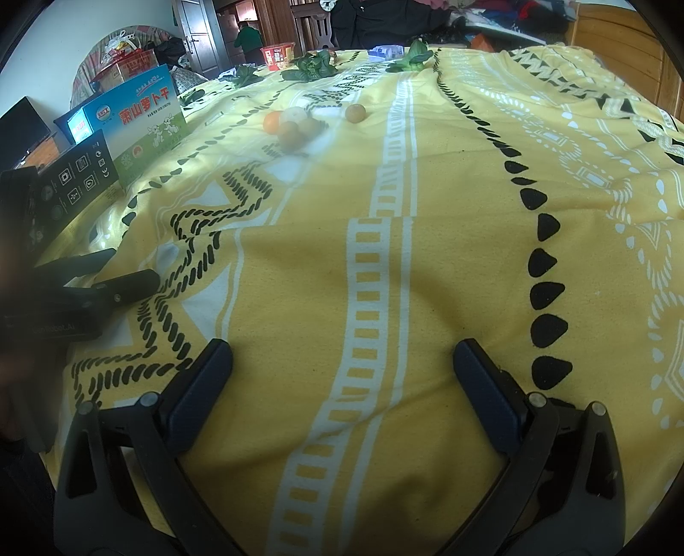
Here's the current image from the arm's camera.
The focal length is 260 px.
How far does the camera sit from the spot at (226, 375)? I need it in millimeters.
approx. 93 mm

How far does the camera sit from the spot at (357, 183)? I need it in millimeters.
approx. 161 mm

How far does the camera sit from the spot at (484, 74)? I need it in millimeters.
approx. 453 mm

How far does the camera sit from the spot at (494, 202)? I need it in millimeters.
approx. 122 mm

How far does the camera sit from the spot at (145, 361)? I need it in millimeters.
approx. 99 mm

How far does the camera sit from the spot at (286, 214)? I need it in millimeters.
approx. 153 mm

